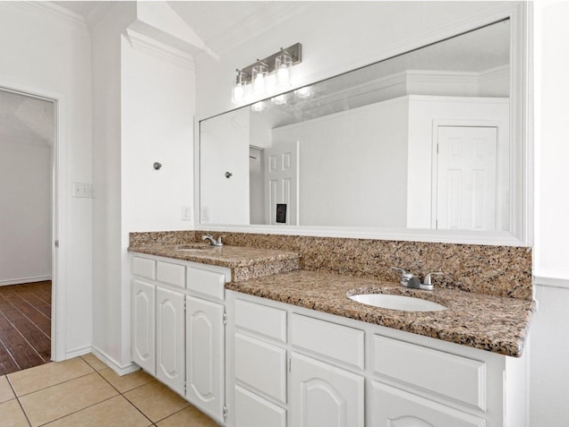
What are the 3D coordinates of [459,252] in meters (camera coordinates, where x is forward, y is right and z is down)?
(1.37, 0.75, 0.17)

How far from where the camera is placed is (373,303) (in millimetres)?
1398

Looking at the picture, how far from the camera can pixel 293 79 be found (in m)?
1.96

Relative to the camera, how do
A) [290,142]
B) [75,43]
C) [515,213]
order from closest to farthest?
[515,213] < [290,142] < [75,43]

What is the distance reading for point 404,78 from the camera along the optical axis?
155cm

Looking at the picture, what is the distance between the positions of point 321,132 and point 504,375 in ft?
4.63

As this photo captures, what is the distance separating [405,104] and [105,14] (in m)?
2.26

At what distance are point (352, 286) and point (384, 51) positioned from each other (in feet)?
3.79

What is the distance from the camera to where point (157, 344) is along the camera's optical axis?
2043mm

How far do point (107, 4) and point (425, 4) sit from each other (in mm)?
2121

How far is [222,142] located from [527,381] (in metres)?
2.25

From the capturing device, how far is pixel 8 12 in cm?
218

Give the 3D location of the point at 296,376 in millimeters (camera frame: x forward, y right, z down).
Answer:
(1252, 47, 637)

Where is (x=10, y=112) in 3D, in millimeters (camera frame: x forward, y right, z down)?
(3271, -2803, -1033)

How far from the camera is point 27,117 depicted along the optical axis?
300 centimetres

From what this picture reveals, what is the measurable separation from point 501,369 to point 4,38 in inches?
127

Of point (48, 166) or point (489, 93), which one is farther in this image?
point (48, 166)

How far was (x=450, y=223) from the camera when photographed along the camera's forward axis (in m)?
1.39

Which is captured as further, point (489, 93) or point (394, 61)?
point (394, 61)

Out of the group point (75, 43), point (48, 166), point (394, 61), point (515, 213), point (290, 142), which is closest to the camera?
point (515, 213)

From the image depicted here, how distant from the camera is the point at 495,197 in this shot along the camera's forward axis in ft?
4.24

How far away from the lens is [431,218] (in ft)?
4.72

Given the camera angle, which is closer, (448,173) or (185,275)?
(448,173)
